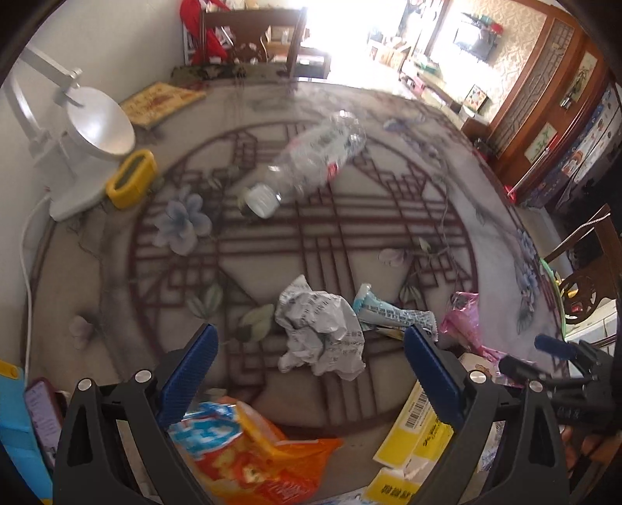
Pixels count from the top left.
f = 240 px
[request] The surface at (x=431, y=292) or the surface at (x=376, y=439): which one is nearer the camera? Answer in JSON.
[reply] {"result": "surface at (x=376, y=439)"}
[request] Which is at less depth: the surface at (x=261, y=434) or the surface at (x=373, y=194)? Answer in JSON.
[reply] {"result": "surface at (x=261, y=434)"}
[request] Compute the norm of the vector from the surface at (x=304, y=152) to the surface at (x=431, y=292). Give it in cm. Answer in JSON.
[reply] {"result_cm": 20.4}
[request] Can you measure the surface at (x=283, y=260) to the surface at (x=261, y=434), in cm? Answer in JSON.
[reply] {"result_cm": 15.4}
